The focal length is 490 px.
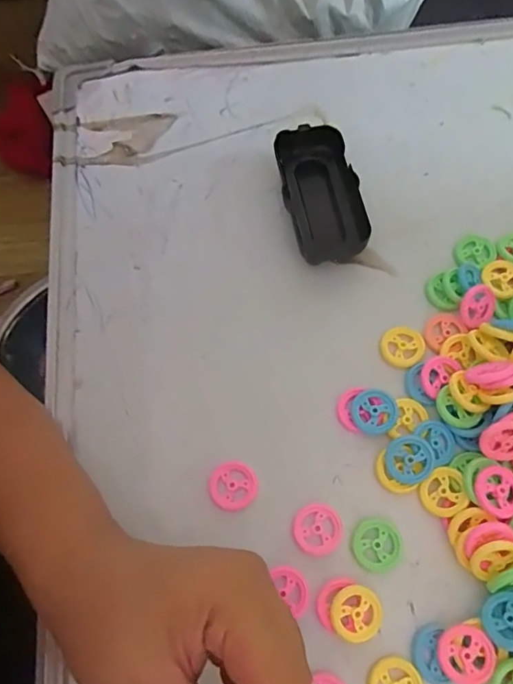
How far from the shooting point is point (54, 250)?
0.39 m

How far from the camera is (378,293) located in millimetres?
364

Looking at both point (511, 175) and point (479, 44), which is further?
point (479, 44)

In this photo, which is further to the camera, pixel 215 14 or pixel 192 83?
pixel 215 14

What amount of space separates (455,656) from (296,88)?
1.424 ft

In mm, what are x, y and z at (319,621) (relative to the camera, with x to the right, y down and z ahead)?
(37, 162, 268)

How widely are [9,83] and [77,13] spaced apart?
60.7cm

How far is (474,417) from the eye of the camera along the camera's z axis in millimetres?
293

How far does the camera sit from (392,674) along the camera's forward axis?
0.824 feet

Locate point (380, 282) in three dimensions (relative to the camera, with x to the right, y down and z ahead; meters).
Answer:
(0.094, -0.043, 0.364)

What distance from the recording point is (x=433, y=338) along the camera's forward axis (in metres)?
0.33

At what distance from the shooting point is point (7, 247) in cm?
106.6

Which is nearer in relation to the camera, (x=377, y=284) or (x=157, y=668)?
(x=157, y=668)

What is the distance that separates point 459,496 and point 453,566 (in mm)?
40

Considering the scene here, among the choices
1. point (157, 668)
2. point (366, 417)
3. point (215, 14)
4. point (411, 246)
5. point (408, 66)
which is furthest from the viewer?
point (215, 14)

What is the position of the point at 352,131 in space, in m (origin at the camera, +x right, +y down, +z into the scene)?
(0.079, -0.165, 0.403)

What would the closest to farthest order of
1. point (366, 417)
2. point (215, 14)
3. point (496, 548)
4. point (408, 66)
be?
point (496, 548) < point (366, 417) < point (408, 66) < point (215, 14)

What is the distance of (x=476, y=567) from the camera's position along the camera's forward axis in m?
0.26

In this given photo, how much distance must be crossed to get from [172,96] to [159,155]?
0.06 meters

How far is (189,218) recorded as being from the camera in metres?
0.39

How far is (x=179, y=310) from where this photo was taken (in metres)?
0.37

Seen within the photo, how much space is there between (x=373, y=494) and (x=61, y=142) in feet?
1.22

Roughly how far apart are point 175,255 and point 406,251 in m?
0.17
